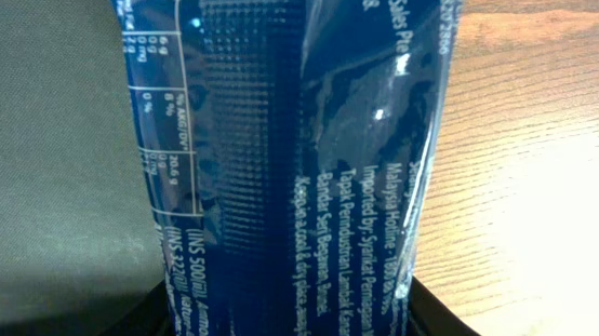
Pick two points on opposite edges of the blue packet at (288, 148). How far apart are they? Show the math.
Physical size ≈ 4.7 cm
Edges: (138, 148), (434, 148)
Apparent size = 434 − 138 = 296 px
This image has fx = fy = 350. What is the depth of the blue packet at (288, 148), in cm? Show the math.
Depth = focal length × physical size ÷ apparent size = 350 × 4.7 ÷ 296 = 5.6 cm
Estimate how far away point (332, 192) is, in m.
0.055
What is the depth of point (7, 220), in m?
0.152
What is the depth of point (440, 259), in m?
0.213
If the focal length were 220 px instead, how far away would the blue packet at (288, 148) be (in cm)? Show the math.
Depth = focal length × physical size ÷ apparent size = 220 × 4.7 ÷ 296 = 3.5 cm
